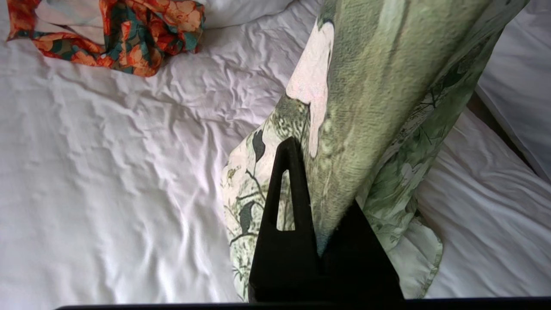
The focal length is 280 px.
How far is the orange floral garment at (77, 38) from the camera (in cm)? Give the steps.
Physical span ≈ 44.3 cm
Edges: (8, 38), (199, 38)
Span in pixels = 199 - 8 = 191 px
Distance = focal length × physical span / span in pixels = 280 × 44.3 / 191 = 64.9 cm
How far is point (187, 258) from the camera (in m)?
0.458
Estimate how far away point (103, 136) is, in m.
0.559
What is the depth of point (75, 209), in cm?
47.6
